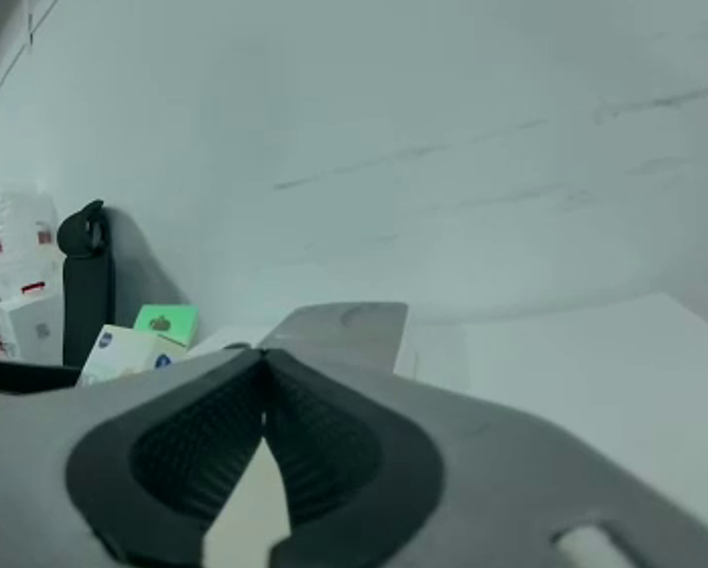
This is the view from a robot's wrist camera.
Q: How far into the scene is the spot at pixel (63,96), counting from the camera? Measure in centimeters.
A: 66.6 centimeters
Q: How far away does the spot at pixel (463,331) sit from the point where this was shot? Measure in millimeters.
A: 567 millimeters
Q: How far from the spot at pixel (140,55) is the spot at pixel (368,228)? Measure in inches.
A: 31.2 inches
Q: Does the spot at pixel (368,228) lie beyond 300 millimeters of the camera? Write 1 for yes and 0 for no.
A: 1
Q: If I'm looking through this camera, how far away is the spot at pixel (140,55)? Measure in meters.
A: 0.549 meters
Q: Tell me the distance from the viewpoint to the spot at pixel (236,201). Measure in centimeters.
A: 63.3 centimeters
